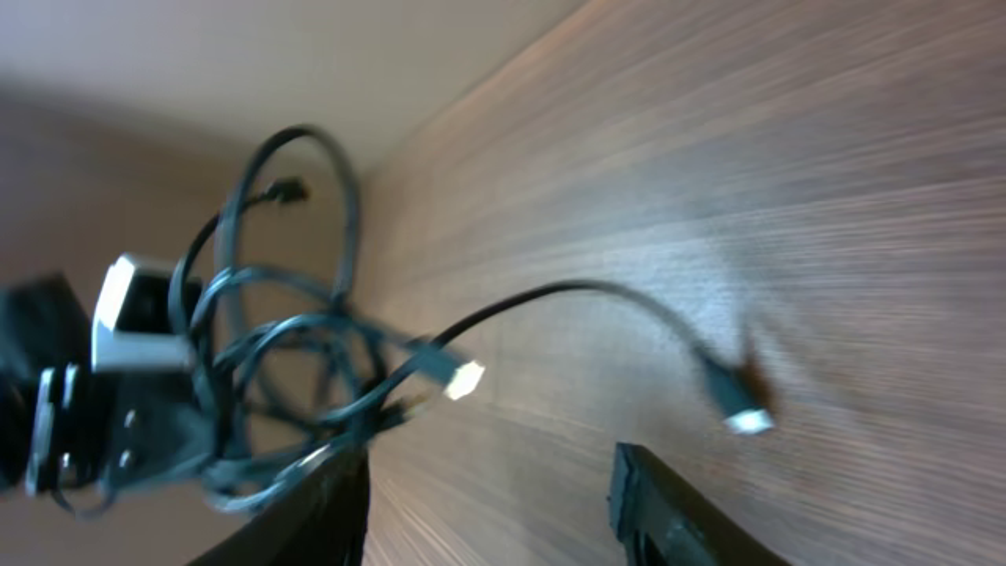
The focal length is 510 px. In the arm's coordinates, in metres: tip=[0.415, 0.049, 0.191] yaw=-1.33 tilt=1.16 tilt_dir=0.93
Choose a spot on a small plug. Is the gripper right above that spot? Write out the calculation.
Small plug: at (745, 415)
Going straight down, the gripper lands at: (916, 472)
Offset right in the image: about -0.068 m
Offset up in the image: about 0.027 m
Image right, in the arm's axes = (cos(yaw), sin(yaw)) = (cos(-1.33), sin(-1.33)) = (0.238, -0.971)
Image up, in the arm's axes = (-sin(yaw), cos(yaw)) = (0.971, 0.238)
Move = offset right * image right + offset up * image up = -0.068 * (0.238, -0.971) + 0.027 * (0.971, 0.238) = (0.010, 0.072) m
New position = tip + move = (0.415, 0.049) + (0.010, 0.072) = (0.425, 0.121) m
Distance to move = sqrt(0.010^2 + 0.072^2) = 0.073 m
Lined up (within 0.02 m)? 0.073 >= 0.02, so no
